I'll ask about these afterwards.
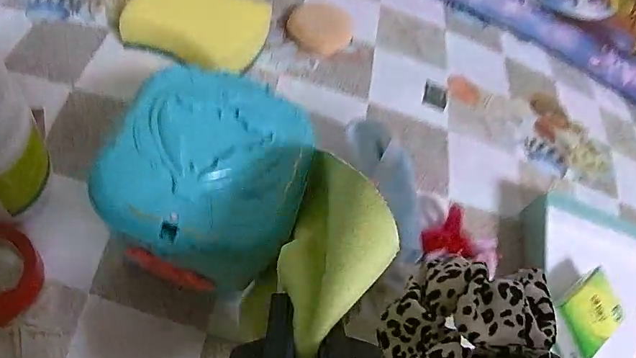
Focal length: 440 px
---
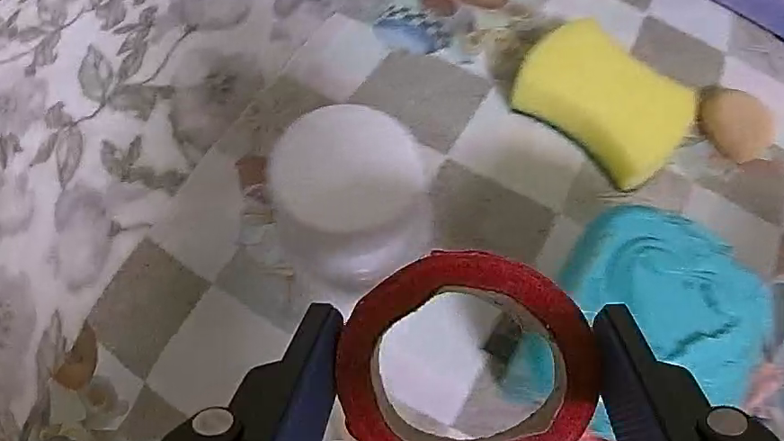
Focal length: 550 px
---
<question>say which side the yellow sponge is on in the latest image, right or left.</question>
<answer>right</answer>
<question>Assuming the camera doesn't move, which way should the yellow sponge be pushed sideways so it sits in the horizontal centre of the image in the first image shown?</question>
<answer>right</answer>
